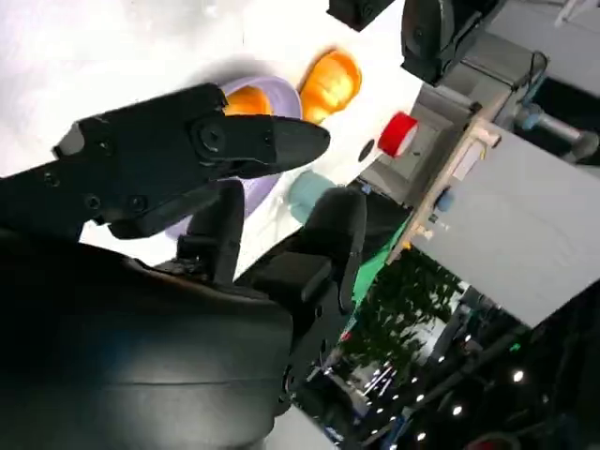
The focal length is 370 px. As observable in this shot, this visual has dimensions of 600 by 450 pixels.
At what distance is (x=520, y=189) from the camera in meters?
1.992

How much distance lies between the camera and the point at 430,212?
236.8 centimetres

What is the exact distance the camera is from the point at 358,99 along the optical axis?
1.931 ft

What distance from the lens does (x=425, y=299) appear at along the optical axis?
3879mm

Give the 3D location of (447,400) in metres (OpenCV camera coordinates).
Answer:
(1.774, 2.081, 4.399)

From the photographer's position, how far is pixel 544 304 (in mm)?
2262

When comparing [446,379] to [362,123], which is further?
[446,379]

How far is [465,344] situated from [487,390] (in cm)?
55.7

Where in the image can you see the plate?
[266, 183]

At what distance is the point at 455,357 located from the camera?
14.315ft

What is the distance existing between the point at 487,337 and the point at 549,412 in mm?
926

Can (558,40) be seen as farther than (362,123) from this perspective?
Yes

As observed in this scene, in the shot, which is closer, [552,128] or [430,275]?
[552,128]

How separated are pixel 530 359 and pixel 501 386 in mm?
446

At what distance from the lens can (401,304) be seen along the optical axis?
3.924 meters

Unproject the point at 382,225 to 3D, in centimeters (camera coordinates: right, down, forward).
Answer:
(27.3, -1.1, 122.3)

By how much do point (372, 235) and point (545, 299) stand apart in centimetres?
171.3

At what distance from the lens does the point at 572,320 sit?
3701 mm
